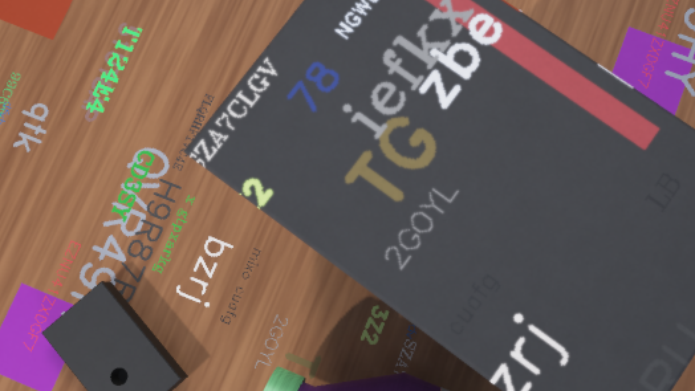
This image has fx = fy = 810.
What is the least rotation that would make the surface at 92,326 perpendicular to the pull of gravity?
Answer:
About 0 degrees
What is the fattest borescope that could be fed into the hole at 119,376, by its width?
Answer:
About 0.8 centimeters
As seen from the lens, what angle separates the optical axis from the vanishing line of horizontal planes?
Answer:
About 81 degrees
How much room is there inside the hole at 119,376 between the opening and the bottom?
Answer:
About 1.1 centimeters
